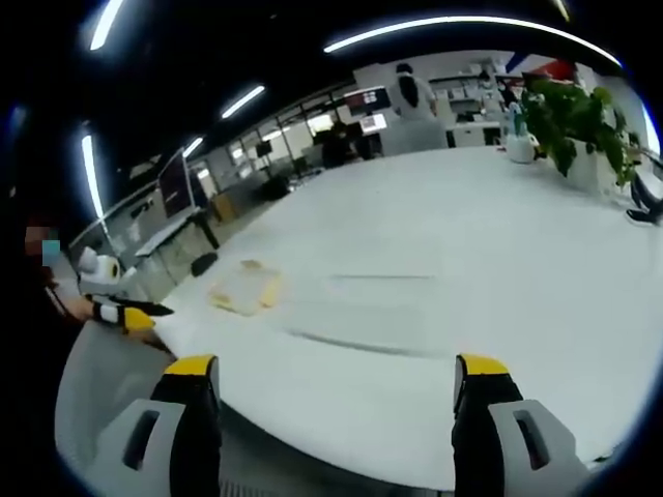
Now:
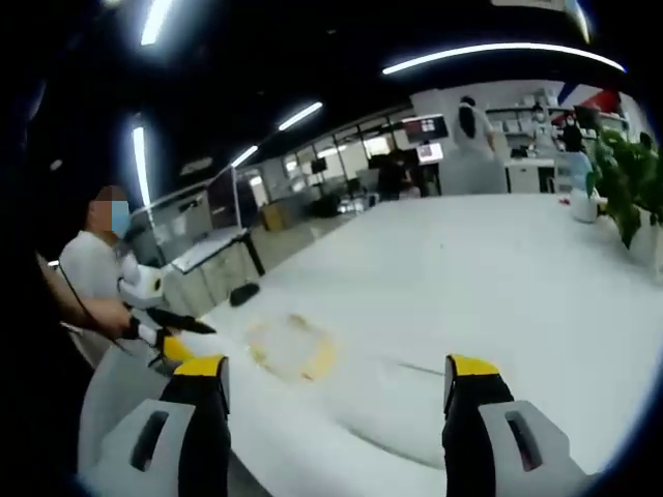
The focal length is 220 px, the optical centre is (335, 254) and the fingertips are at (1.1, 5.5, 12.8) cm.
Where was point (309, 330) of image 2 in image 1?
[265, 272]
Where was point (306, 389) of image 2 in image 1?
[265, 316]
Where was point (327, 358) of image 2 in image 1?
[282, 287]
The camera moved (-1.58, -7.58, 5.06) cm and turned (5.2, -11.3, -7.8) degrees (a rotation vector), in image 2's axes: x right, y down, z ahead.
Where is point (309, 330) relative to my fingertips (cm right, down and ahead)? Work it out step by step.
Match in image 1: (265, 272)
Lens distortion: too large to triangulate
Depth ≈ 37.4 cm
Right of the camera ≈ -4.6 cm
Down from the camera ≈ 13.6 cm
Offset = (right, down, depth) - fingertips = (-4.6, 13.6, 37.4) - (1.1, 5.5, 12.8) = (-5.7, 8.1, 24.6) cm
Between the fingers? no
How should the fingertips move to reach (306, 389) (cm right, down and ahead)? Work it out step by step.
Match in image 1: (265, 316)
Lens distortion: too large to triangulate
Depth ≈ 25.2 cm
Right of the camera ≈ -3.9 cm
Down from the camera ≈ 18.1 cm
Offset = (right, down, depth) - fingertips = (-3.9, 18.1, 25.2) - (1.1, 5.5, 12.8) = (-5.0, 12.6, 12.4) cm
Between the fingers? no
